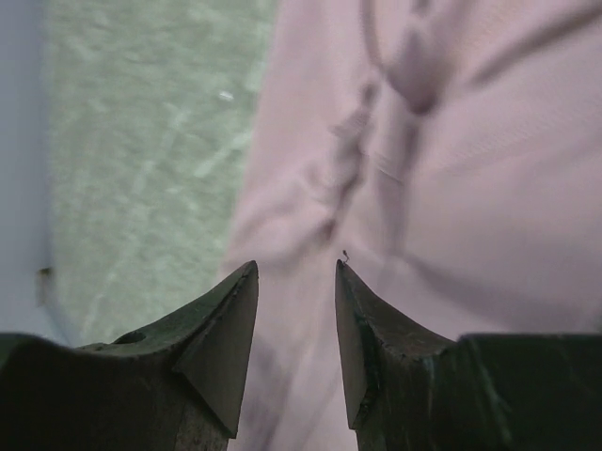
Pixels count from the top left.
- When you look at this photo, can you tell me which of the two, point (538, 101) or point (403, 115), is positioned farther away from the camera that took it?
A: point (538, 101)
B: point (403, 115)
- B
- Give the 3D distance separating point (474, 277) and point (403, 115).
A: 2.1 inches
B: 3.1 inches
- B
- Which is at a greater distance from the camera, point (201, 312) or point (520, 132)?
A: point (520, 132)
B: point (201, 312)
- A
- Which sits closer to the camera, point (573, 281) or point (474, 277), in this frame?
A: point (474, 277)
B: point (573, 281)
- B
- Estimate how far point (291, 141) lies from point (201, 312) in the physical scene.
A: 8.8 inches
B: 3.3 inches
C: 5.4 inches
D: 2.0 inches
- C
- Would point (291, 141) be more than 10 inches from the camera in this shot?
A: Yes
B: No
- B
